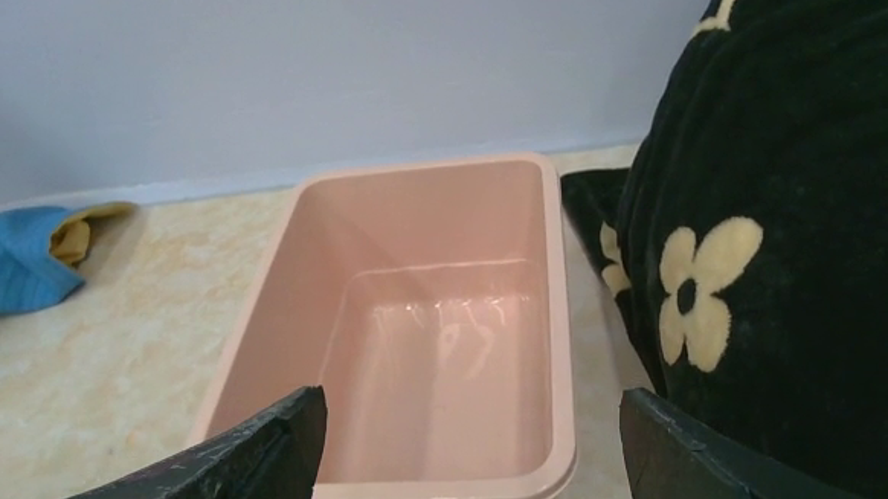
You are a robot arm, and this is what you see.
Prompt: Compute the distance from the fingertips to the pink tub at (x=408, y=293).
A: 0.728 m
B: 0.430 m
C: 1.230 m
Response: B

